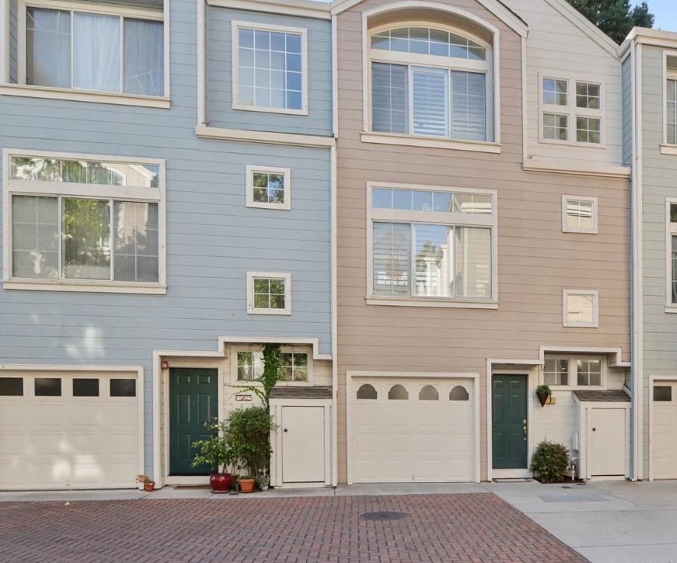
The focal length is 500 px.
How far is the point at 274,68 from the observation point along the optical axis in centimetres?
1072

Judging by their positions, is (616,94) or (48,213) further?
(616,94)

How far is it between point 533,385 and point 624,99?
22.1ft

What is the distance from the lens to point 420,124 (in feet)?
36.4

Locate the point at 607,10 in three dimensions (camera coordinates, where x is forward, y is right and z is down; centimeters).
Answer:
(2019, 1012, -1012)

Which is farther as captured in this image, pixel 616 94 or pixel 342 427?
pixel 616 94

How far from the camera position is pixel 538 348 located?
34.5 feet

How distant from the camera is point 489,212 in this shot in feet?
35.4

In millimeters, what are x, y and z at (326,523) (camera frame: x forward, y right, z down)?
(7086, -180, 3576)

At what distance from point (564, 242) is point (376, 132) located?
4624 millimetres

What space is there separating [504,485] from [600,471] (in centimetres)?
222

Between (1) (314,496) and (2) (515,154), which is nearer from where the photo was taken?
(1) (314,496)

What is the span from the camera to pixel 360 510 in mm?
7786

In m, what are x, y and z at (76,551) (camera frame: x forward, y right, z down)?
(5.89, -3.24, 3.35)

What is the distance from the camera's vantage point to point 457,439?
10.1m

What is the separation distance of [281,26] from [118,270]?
5889 mm

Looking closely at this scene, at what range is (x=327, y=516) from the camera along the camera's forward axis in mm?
7459

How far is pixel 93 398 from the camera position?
933 centimetres

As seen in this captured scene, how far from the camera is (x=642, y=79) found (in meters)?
11.4

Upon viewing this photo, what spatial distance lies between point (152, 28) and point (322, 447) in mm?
8946

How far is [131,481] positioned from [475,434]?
6.84 metres
